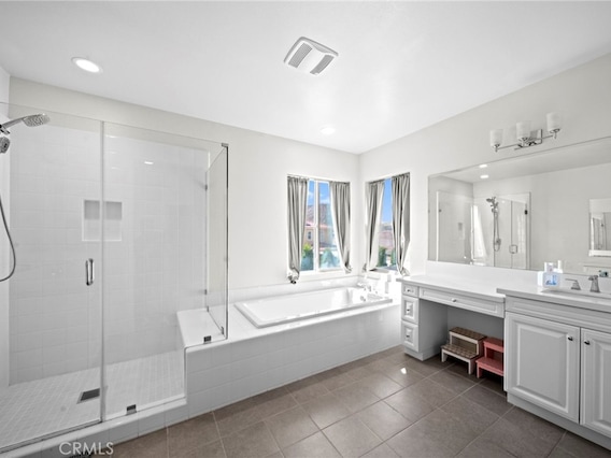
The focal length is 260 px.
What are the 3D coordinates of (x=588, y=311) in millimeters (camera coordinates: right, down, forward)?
(1725, 498, 1491)

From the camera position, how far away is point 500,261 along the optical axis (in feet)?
7.78

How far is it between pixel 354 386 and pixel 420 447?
2.34ft

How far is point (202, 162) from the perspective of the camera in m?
2.63

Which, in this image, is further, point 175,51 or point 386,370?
point 386,370

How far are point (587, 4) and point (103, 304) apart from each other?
3.66 meters

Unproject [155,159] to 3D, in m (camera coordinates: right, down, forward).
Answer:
(-1.35, -0.63, 2.43)

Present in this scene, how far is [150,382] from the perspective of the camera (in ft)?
6.70

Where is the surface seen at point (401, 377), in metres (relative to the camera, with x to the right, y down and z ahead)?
(0.88, 1.35, 2.32)

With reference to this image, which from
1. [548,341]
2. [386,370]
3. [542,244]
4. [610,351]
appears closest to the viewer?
[610,351]

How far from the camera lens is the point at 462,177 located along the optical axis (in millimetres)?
2698

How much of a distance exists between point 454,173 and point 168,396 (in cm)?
329

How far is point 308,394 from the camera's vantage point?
2.14m

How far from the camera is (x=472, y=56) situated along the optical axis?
1.83m

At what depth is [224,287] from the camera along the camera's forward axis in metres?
2.54

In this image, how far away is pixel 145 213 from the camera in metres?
2.28

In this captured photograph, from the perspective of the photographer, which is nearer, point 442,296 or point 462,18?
point 462,18

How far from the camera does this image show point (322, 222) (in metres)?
4.01

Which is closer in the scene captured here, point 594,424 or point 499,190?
point 594,424

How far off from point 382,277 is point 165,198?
284 cm

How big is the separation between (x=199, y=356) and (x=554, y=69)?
11.5ft

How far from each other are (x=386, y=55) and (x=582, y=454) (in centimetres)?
283

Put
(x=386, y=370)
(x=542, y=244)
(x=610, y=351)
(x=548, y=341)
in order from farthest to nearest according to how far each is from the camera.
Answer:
1. (x=386, y=370)
2. (x=542, y=244)
3. (x=548, y=341)
4. (x=610, y=351)
